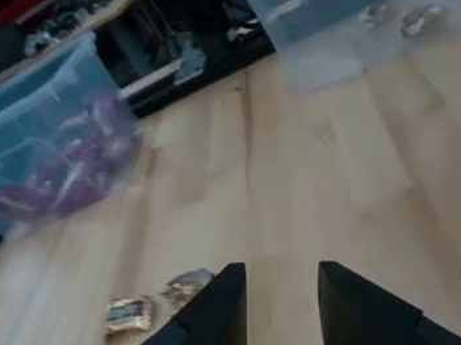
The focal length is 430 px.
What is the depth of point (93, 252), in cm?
45.3
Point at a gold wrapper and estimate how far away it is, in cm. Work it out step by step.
Position in the image: (128, 311)
Opposite edges: (127, 300), (131, 331)
Apparent size = √((131 - 127)² + (331 - 300)²) = 31 px
Physical size ≈ 2.6 cm
Depth = focal length · physical size / apparent size = 430 · 2.6 / 31 = 36.1 cm
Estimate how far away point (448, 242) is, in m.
0.258
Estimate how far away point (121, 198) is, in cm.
51.1
